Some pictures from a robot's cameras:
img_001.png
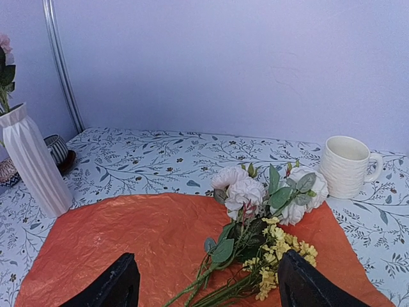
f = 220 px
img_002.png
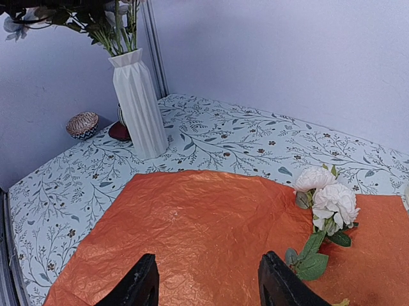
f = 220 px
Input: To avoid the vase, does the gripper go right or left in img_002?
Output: Right
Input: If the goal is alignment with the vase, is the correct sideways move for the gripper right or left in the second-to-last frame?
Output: Left
